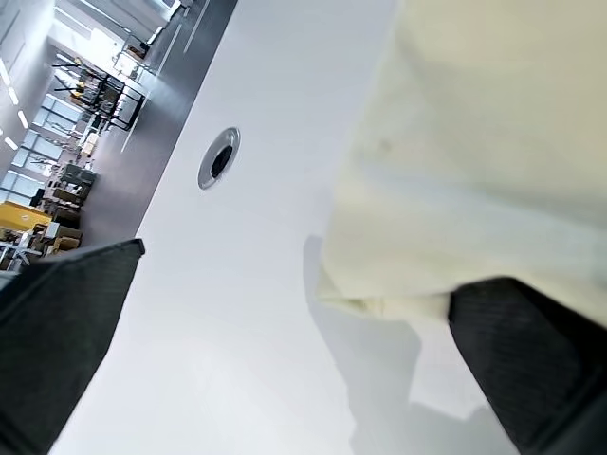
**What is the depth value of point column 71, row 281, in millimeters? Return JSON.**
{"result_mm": 64}

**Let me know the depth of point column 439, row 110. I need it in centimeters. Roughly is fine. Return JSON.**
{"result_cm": 11}

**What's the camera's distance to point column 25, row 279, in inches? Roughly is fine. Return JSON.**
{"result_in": 2}

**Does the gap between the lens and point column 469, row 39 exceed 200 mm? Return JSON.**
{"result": false}

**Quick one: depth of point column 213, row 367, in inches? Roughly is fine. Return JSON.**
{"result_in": 7}

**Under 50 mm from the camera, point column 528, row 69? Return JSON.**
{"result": false}

